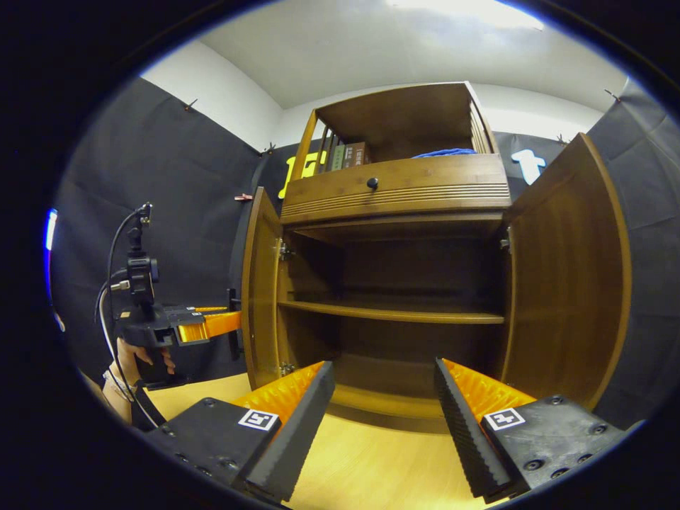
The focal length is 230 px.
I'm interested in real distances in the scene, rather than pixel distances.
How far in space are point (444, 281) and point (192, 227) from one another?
42.33 inches

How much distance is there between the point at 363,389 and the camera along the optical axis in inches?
26.40

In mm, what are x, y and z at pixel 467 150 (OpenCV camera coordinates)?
(299, -301, 440)

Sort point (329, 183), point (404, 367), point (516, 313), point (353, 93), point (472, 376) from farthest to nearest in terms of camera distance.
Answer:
point (353, 93), point (404, 367), point (329, 183), point (516, 313), point (472, 376)

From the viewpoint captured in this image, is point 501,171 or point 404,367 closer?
point 501,171

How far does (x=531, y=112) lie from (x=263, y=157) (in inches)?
71.98

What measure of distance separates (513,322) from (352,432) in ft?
1.677

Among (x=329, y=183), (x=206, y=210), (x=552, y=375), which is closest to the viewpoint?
(x=552, y=375)

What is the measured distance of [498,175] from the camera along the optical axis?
34.1 cm

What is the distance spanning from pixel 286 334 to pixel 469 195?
58.3 centimetres

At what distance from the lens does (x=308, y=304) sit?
0.597 m

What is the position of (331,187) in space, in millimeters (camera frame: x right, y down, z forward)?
(-26, -186, 531)

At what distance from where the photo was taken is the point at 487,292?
61.5cm

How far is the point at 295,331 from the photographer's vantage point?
61.1cm

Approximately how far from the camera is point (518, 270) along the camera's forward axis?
280 mm

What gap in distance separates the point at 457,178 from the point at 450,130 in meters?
0.524

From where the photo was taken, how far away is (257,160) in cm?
124.9

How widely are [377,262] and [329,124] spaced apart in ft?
2.153

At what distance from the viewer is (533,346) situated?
19.9 cm

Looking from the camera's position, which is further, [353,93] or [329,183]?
[353,93]

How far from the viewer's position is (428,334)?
0.705m

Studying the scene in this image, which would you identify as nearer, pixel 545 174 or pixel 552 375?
pixel 552 375

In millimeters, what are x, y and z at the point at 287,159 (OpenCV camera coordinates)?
(-314, -600, 1156)
